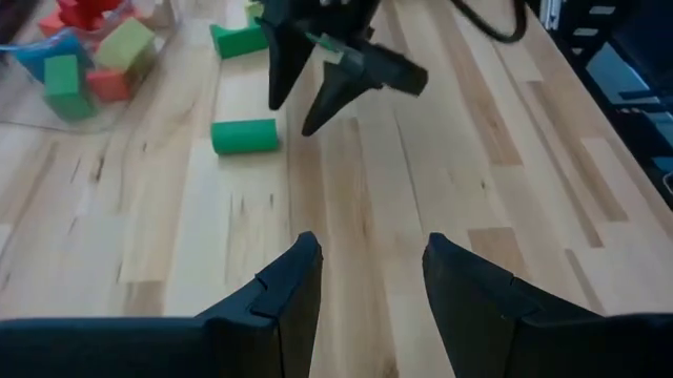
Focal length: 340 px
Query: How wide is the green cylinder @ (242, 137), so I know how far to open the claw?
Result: The green cylinder @ (242, 137): about 31 millimeters.
